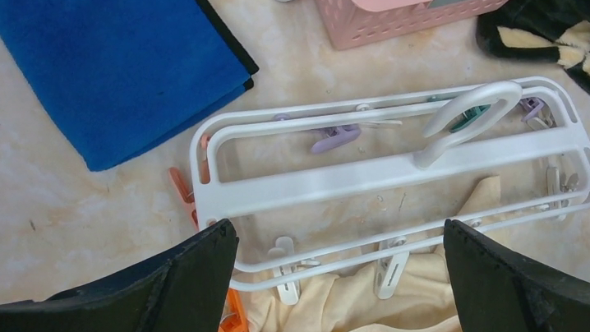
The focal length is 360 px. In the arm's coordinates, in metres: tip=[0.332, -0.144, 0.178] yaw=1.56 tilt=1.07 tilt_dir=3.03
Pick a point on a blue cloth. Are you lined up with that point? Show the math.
Blue cloth: pixel (131, 67)
Spot straight below the gripper: (303, 241)
Error right in the picture: about -0.140 m
Error up in the picture: about 0.131 m
Picture right, in the arm's axes = (cos(yaw), sin(yaw)) = (cos(1.56), sin(1.56)) = (0.011, 1.000)
Picture up, in the arm's axes = (-sin(yaw), cos(yaw)) = (-1.000, 0.011)
Move = error right * picture right + error up * picture up = -0.140 * (0.011, 1.000) + 0.131 * (-1.000, 0.011) = (-0.133, -0.139) m
Goal = tip + move = (0.332, -0.144) + (-0.133, -0.139) = (0.199, -0.283) m
Length of the move = sqrt((-0.133)^2 + (-0.139)^2) = 0.192 m
Lined up (within 0.02 m)? 0.192 >= 0.02, so no
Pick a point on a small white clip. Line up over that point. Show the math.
Small white clip: pixel (390, 265)
Spot straight below the gripper: (303, 241)
Error right in the picture: about 0.070 m
Error up in the picture: about -0.019 m
Picture right, in the arm's axes = (cos(yaw), sin(yaw)) = (cos(1.56), sin(1.56)) = (0.011, 1.000)
Picture up, in the arm's axes = (-sin(yaw), cos(yaw)) = (-1.000, 0.011)
Move = error right * picture right + error up * picture up = 0.070 * (0.011, 1.000) + (-0.019) * (-1.000, 0.011) = (0.020, 0.070) m
Goal = tip + move = (0.332, -0.144) + (0.020, 0.070) = (0.352, -0.074) m
Length of the move = sqrt(0.020^2 + 0.070^2) = 0.073 m
Lined up before moving (within 0.02 m)? 0.073 >= 0.02, so no
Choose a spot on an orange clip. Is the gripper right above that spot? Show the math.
Orange clip: pixel (235, 325)
Spot straight below the gripper: (303, 241)
Error right in the picture: about -0.050 m
Error up in the picture: about -0.063 m
Picture right, in the arm's axes = (cos(yaw), sin(yaw)) = (cos(1.56), sin(1.56)) = (0.011, 1.000)
Picture up, in the arm's axes = (-sin(yaw), cos(yaw)) = (-1.000, 0.011)
Move = error right * picture right + error up * picture up = -0.050 * (0.011, 1.000) + (-0.063) * (-1.000, 0.011) = (0.062, -0.051) m
Goal = tip + move = (0.332, -0.144) + (0.062, -0.051) = (0.394, -0.195) m
Length of the move = sqrt(0.062^2 + (-0.051)^2) = 0.080 m
Lined up (within 0.02 m)? 0.080 >= 0.02, so no
